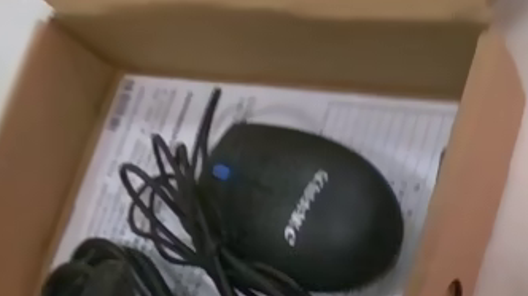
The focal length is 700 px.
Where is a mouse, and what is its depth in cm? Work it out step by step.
Position in the image: (301, 196)
Opposite edges: (272, 267), (333, 141)
Span in the image = sqrt((333 - 272)**2 + (267 - 141)**2) = 140 px
Real span ~ 5.3 cm
Distance from the camera = focal length * real span / span in the image = 700 * 5.3 / 140 = 26.5 cm
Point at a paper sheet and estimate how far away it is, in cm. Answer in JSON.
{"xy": [395, 131], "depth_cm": 29.1}
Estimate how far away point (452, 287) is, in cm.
24.0
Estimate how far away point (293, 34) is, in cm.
28.3
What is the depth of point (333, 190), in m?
0.255
